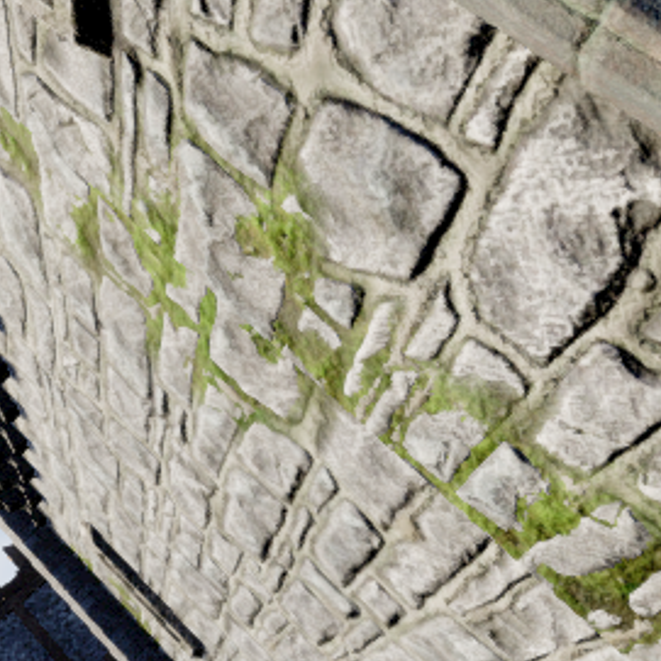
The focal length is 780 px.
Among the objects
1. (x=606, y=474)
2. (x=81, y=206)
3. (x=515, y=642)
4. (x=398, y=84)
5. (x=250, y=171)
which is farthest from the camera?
(x=81, y=206)

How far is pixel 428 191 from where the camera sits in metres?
2.95

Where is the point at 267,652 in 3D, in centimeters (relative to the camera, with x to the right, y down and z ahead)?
(-70, 343, 802)

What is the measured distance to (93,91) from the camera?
4.04 metres

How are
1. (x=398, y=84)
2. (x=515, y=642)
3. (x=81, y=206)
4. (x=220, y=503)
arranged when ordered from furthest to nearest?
(x=220, y=503) → (x=81, y=206) → (x=515, y=642) → (x=398, y=84)

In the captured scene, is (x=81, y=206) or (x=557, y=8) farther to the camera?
(x=81, y=206)

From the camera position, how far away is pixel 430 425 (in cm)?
375

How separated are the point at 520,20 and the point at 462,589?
329cm

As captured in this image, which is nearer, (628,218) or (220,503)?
(628,218)

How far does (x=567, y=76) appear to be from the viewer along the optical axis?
7.84 ft

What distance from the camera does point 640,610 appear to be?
3.50m

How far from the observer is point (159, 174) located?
4.07 metres

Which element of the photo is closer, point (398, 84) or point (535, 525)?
point (398, 84)

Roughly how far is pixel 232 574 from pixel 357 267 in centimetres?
475

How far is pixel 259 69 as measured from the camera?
3.16 meters

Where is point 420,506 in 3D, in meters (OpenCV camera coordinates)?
(0.46, 0.97, 4.28)

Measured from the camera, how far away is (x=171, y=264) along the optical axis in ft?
15.1

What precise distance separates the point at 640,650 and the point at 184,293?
3.03 metres

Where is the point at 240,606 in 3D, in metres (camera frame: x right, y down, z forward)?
(-0.95, 2.83, 7.71)

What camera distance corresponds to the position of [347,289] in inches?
141

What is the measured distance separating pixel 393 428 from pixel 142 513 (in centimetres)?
512

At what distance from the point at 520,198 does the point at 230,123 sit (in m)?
1.38

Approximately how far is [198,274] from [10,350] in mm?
4625
